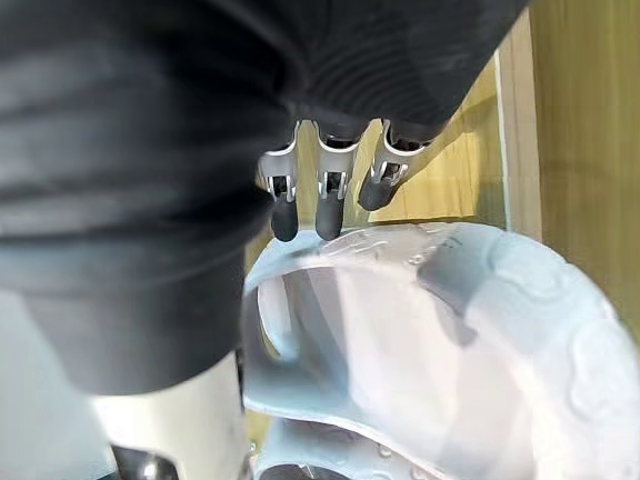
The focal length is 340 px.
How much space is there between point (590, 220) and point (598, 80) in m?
0.079

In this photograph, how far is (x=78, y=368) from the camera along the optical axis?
0.051 meters

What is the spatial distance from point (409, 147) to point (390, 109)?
4.4 cm

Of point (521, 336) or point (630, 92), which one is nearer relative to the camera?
point (521, 336)

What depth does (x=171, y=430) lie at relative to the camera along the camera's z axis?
2.24 inches

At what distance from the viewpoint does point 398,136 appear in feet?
0.366

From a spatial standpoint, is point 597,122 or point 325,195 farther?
point 597,122

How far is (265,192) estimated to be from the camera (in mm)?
64

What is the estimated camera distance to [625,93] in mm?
180

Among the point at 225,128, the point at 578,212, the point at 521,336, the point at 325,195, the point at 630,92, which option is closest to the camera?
the point at 225,128

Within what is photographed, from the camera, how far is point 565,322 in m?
0.107

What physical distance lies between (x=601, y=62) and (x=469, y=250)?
0.149 metres

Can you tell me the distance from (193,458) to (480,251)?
4.20 inches

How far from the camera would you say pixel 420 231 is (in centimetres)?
13.8

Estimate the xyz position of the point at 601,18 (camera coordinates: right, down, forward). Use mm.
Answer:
(145, -114, 176)

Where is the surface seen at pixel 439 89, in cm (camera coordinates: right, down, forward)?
(2.6, -3.3, 7.5)

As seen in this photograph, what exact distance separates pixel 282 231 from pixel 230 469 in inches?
3.94

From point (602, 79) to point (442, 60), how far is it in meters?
0.183

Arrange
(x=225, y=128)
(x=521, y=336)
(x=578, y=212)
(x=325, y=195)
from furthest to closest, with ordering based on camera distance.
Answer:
(x=578, y=212)
(x=325, y=195)
(x=521, y=336)
(x=225, y=128)

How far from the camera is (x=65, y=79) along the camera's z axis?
35 mm

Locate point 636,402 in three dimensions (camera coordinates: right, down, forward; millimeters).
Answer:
(94, 48, 101)

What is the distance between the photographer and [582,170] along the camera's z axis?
0.672ft

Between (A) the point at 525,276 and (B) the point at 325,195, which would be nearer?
(A) the point at 525,276
